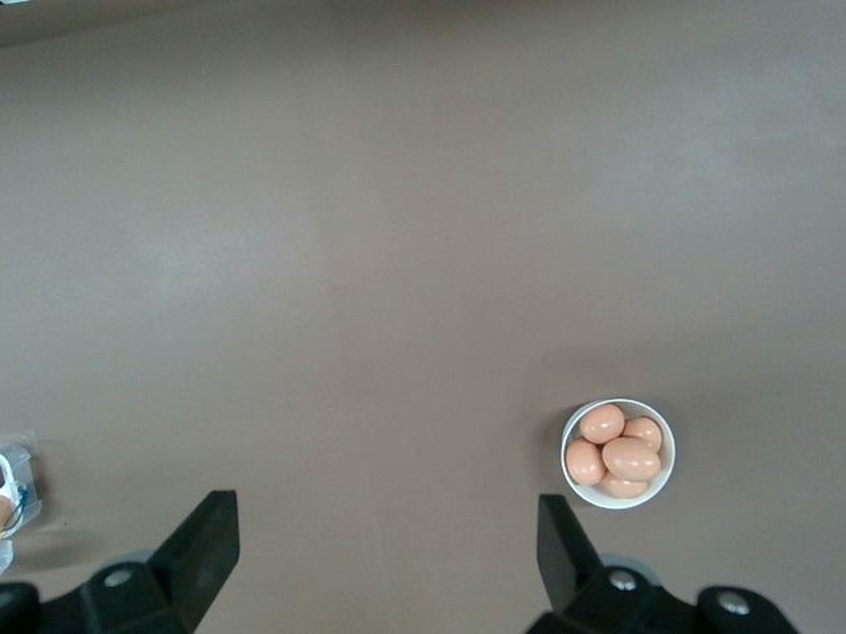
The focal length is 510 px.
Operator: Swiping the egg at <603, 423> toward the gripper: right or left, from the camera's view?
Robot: Left.
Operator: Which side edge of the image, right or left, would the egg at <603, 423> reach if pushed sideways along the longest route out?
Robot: Left.
